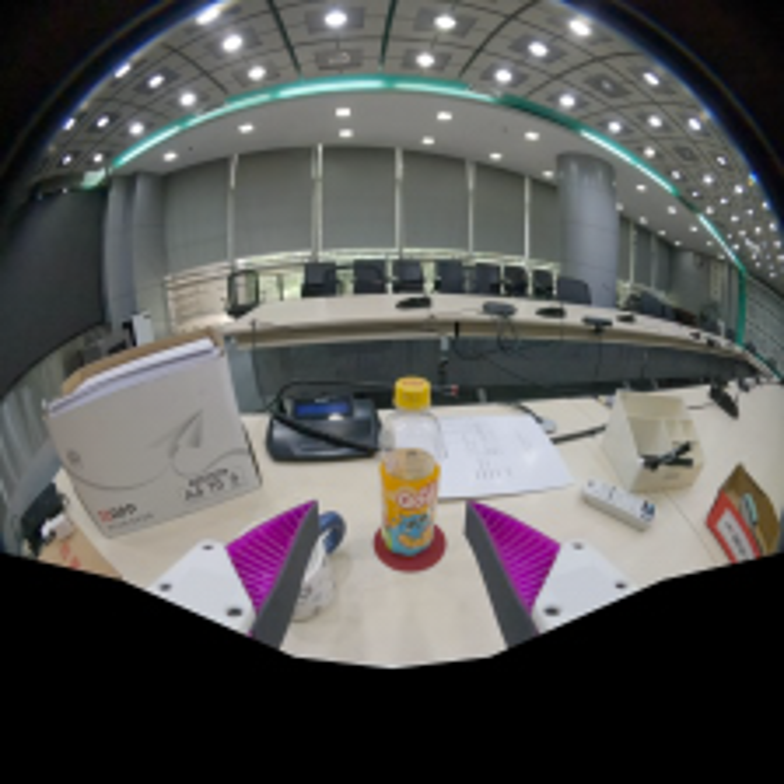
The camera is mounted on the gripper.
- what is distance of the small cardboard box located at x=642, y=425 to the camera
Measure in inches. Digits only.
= 16.4
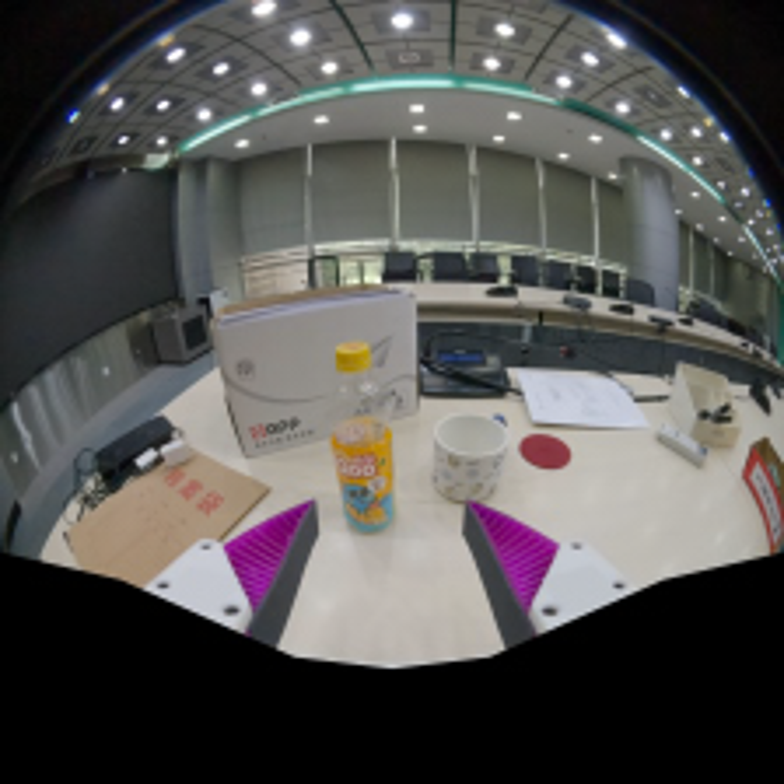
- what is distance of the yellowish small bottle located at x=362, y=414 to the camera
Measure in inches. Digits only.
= 10.6
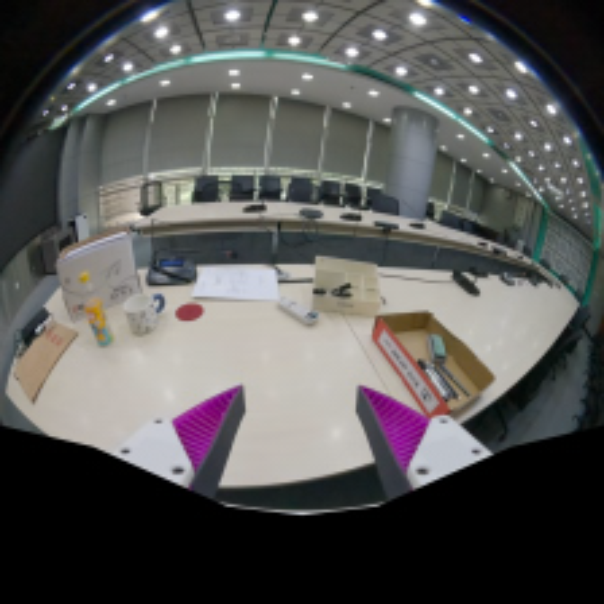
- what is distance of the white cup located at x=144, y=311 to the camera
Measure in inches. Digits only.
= 20.4
